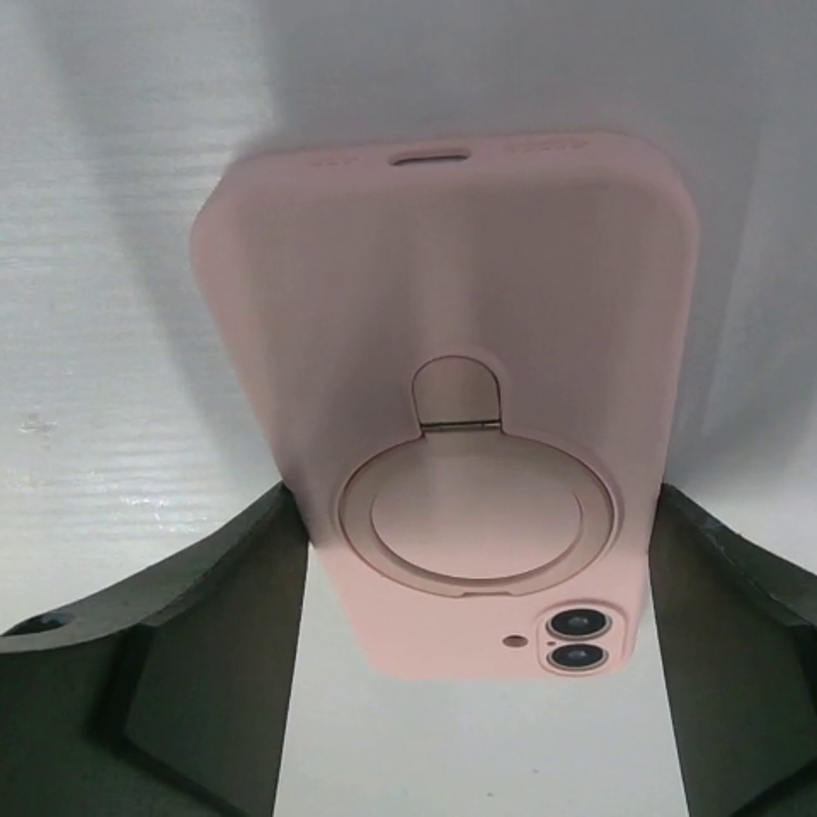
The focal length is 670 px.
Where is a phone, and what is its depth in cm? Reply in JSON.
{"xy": [450, 319], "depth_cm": 9.6}
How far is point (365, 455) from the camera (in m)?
0.12
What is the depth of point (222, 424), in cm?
12.6
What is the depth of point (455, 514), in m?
0.13
